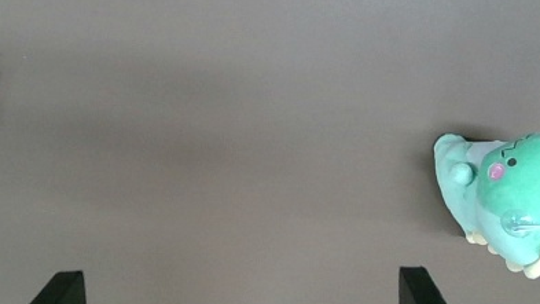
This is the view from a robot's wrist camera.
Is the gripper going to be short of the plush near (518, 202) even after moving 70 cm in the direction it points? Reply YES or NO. NO
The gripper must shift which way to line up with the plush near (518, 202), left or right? Right, as far as I can tell.
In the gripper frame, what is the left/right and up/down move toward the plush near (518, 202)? It's 23.0 cm to the right and 8.2 cm down.
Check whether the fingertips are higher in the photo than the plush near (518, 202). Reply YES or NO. NO.
